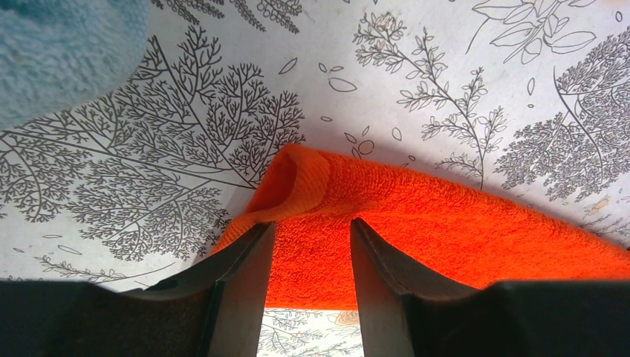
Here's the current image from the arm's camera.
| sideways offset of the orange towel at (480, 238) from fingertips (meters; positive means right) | 0.10 |
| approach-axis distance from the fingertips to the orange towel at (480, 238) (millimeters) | 20 |
